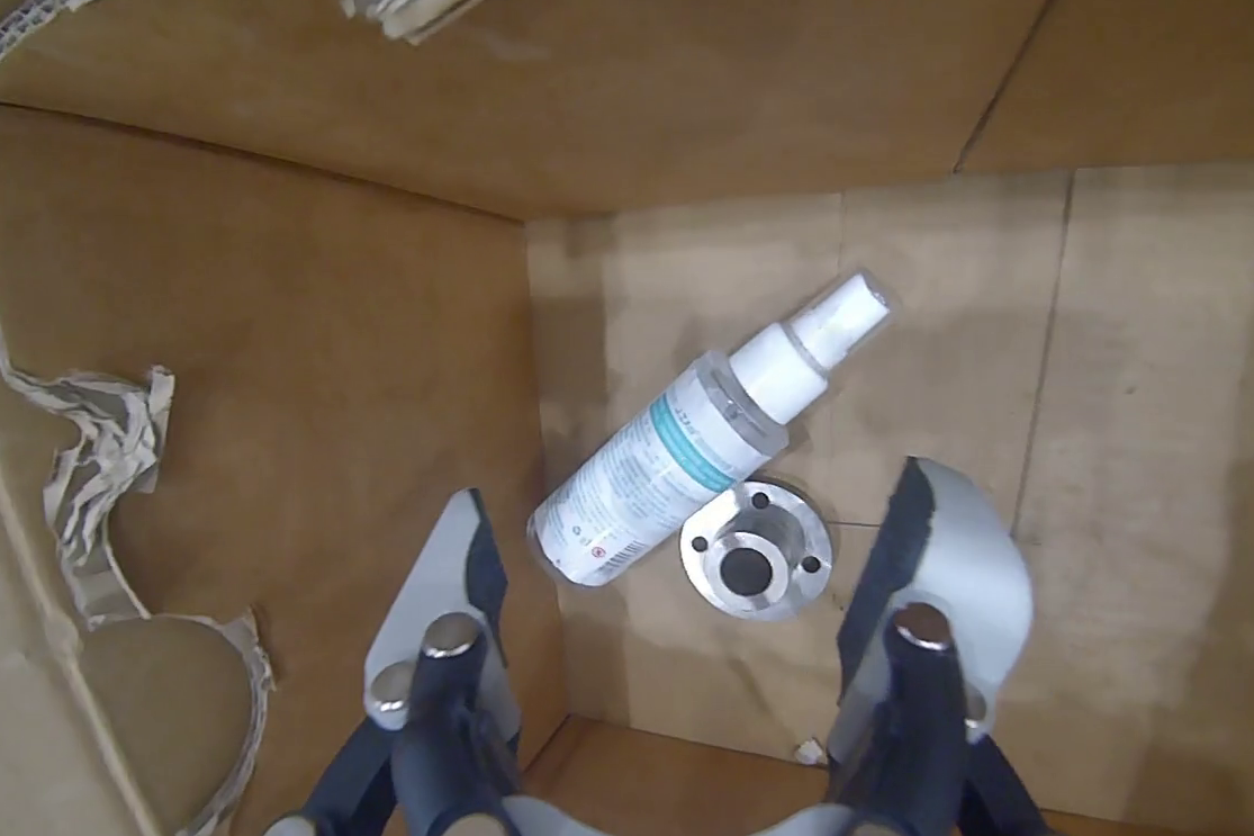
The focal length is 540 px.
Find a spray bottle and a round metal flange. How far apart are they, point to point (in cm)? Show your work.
Spray bottle: at (715, 423), depth ≈ 16.8 cm
Round metal flange: at (756, 550), depth ≈ 18.4 cm
Offset across the image ≈ 4.4 cm
Depth offset = 18.4 - 16.8 = 1.6 cm
Straight-line distance = sqrt(offset across the image^2 + depth offset^2) = sqrt(4.4^2 + 1.6^2) = 4.7 cm
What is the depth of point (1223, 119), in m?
0.103
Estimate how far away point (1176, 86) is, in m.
0.091
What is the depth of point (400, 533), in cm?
15.7
